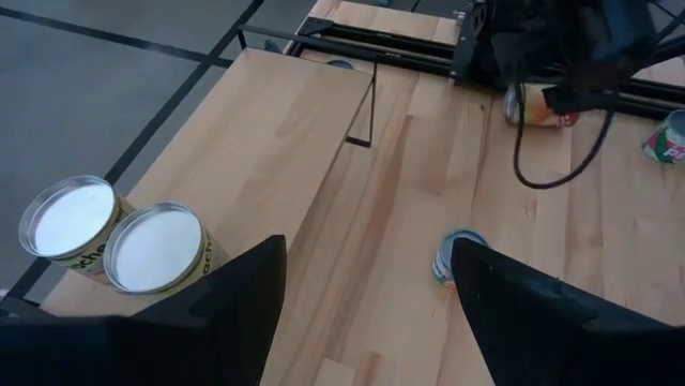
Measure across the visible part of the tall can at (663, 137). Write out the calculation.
Actual size: about 6.8 cm
Opposite edges: (663, 120), (663, 163)
Size in the image = 163 - 120 = 43 px
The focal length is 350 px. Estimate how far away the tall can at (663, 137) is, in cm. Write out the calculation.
Depth = focal length * actual size / size in the image = 350 * 6.8 / 43 = 55.3 cm
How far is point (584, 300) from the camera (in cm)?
6.7
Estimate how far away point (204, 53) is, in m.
2.063
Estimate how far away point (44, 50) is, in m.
2.104
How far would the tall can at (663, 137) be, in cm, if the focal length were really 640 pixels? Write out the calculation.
Depth = focal length * actual size / size in the image = 640 * 6.8 / 43 = 101.2 cm
